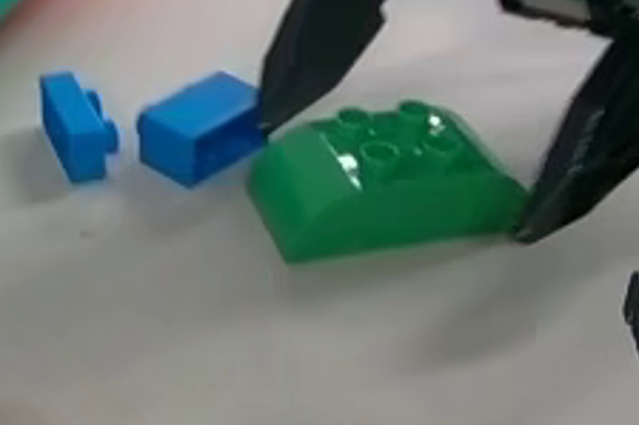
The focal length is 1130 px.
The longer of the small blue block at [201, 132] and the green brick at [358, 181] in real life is the green brick.
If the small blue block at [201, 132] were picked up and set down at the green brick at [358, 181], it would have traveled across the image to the right.
